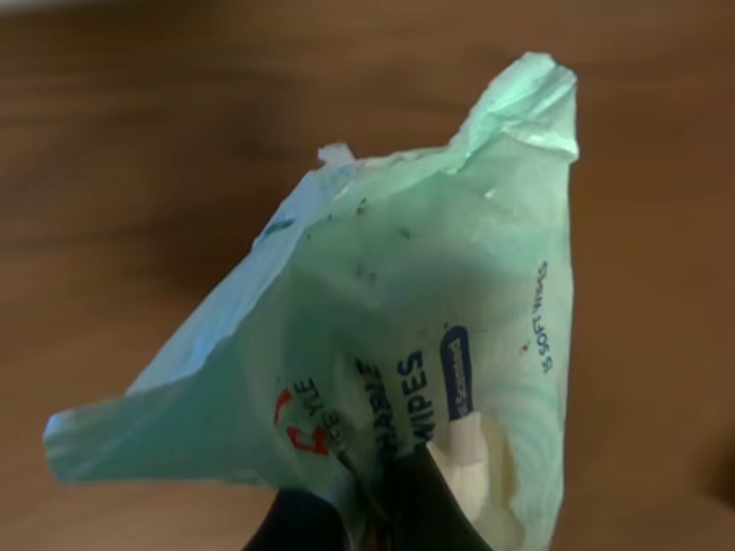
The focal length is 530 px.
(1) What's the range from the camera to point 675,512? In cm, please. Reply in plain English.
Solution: The camera is separated from point 675,512 by 29.3 centimetres.
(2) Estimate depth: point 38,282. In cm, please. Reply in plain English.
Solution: From where the picture was taken, point 38,282 is about 22.3 centimetres away.
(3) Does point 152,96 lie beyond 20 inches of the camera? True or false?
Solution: false
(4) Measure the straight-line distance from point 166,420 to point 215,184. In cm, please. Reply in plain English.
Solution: As the crow flies, point 166,420 to point 215,184 is 19.7 centimetres.
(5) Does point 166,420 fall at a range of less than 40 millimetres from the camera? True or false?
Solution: false
